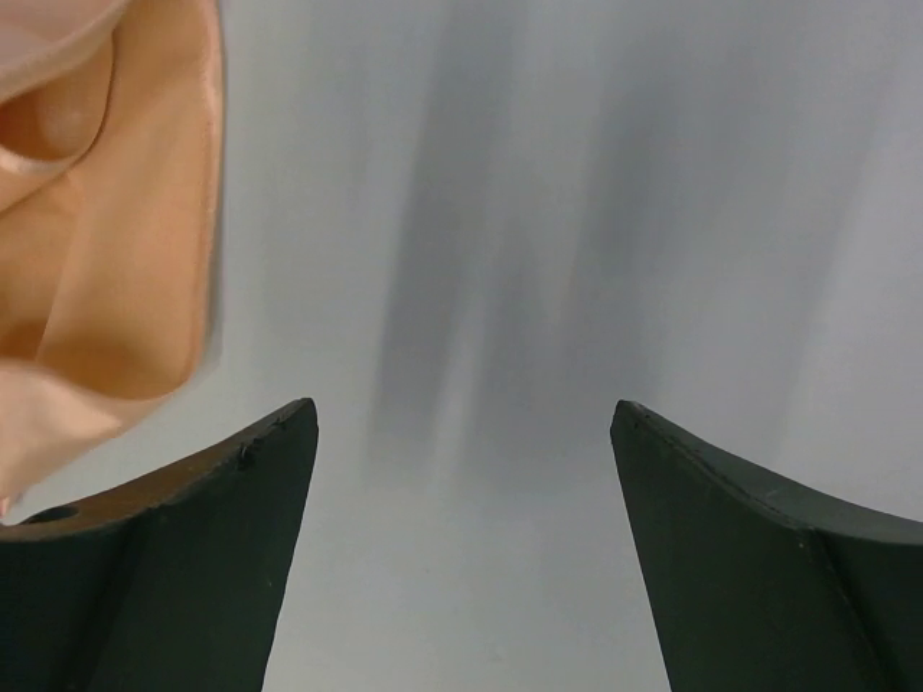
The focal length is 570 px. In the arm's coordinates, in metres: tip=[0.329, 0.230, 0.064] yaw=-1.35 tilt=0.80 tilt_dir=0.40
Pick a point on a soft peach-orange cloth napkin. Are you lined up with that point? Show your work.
Soft peach-orange cloth napkin: at (113, 90)
Going straight down, the gripper lands at: (490, 384)
Gap right in the picture ≈ -0.133 m
Gap up in the picture ≈ 0.105 m
Picture right, in the arm's axes = (cos(yaw), sin(yaw)) = (cos(-1.35), sin(-1.35)) = (0.219, -0.976)
Picture up, in the arm's axes = (-sin(yaw), cos(yaw)) = (0.976, 0.219)
Move = gap right × picture right + gap up × picture up = -0.133 × (0.219, -0.976) + 0.105 × (0.976, 0.219) = (0.073, 0.153) m
New position = tip + move = (0.329, 0.230) + (0.073, 0.153) = (0.402, 0.383) m
Length of the move = √(0.073² + 0.153²) = 0.170 m
Lined up (within 0.02 m)? 0.170 ≥ 0.02, so no
